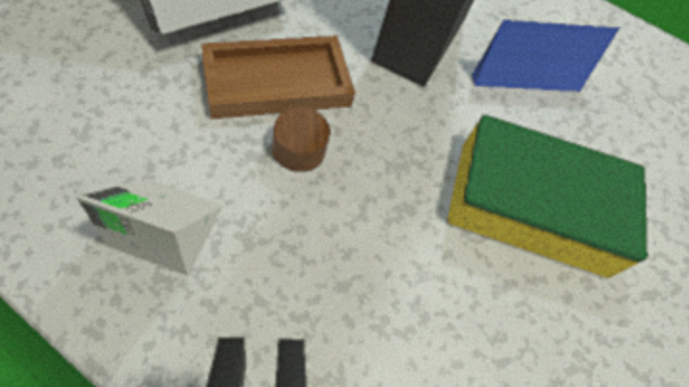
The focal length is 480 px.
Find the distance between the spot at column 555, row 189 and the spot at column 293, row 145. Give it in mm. 165
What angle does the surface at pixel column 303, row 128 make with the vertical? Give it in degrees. 90
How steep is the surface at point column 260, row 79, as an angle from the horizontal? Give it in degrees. 0
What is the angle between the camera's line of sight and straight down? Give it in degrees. 32
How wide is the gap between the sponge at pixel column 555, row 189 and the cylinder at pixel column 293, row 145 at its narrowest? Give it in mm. 90
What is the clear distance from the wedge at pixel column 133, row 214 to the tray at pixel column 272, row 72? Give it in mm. 59
